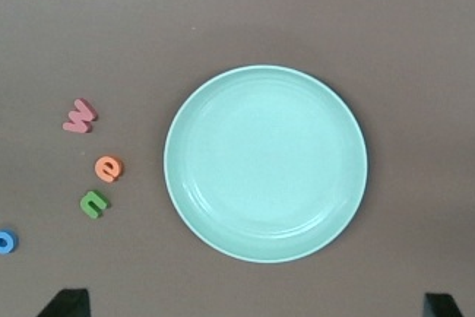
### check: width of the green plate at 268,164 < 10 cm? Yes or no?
No

